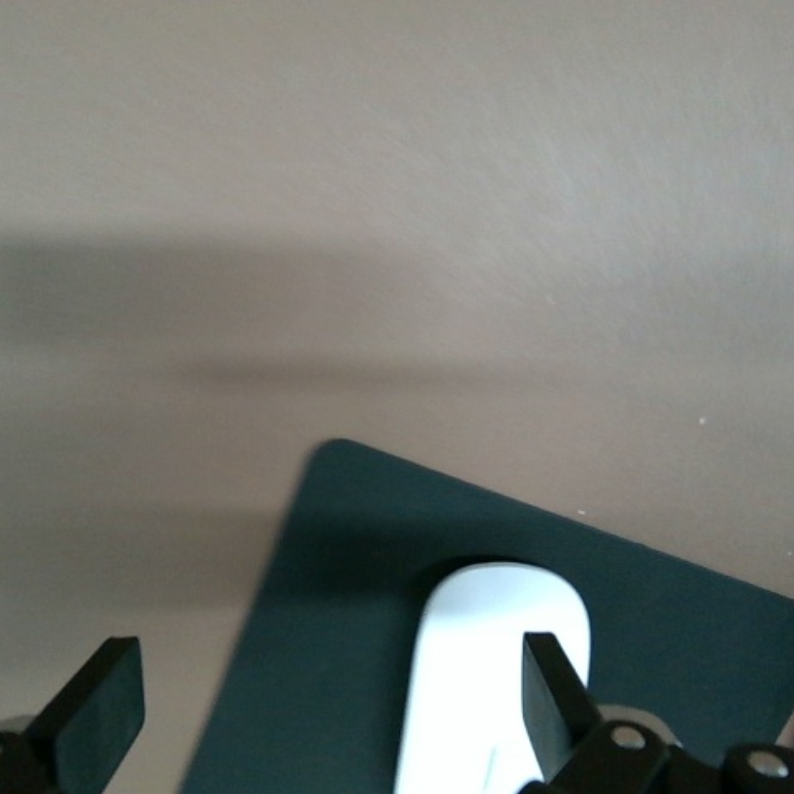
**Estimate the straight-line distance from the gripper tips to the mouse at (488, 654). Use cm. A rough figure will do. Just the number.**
7

